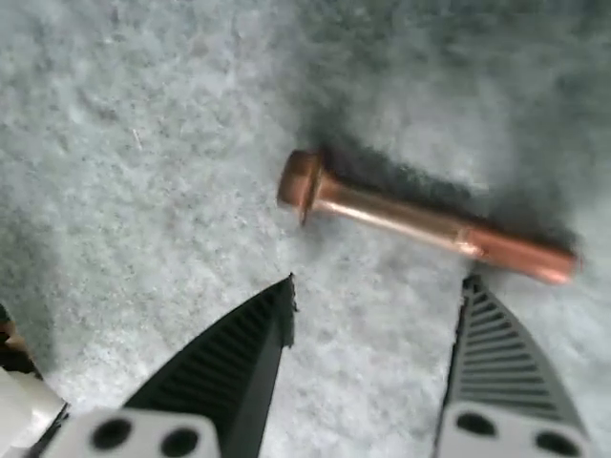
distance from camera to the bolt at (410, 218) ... 10.4 centimeters
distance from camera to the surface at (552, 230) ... 9.9 centimeters
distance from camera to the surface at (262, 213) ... 11.9 centimeters
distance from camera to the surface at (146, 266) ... 14.2 centimeters
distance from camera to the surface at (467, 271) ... 11.0 centimeters
